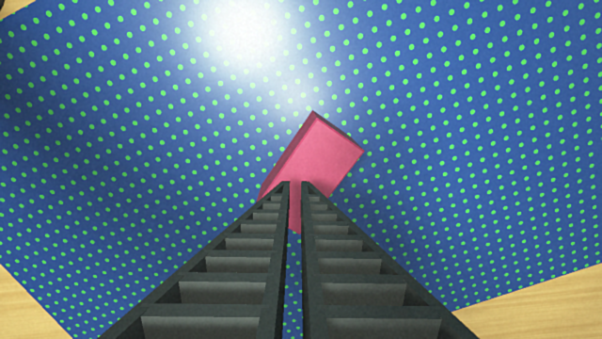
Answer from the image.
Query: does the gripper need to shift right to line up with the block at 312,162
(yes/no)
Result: Yes.
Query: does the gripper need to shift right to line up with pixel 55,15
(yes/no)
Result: No.
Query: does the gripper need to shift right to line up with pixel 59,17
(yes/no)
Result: No.
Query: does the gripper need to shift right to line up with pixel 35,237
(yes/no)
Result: No.
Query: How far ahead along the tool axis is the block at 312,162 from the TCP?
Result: Approximately 2.3 cm.
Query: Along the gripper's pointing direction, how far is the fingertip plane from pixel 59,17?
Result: Approximately 6.8 cm.
